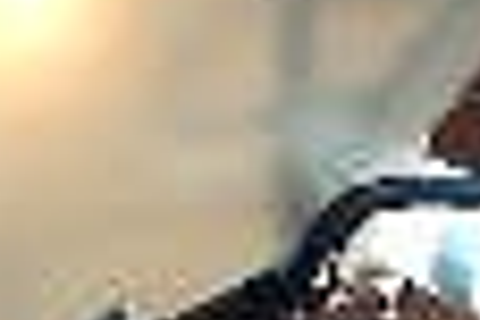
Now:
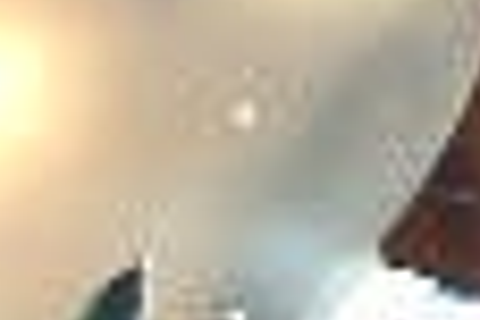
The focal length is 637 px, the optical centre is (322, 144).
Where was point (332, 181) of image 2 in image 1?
[388, 76]
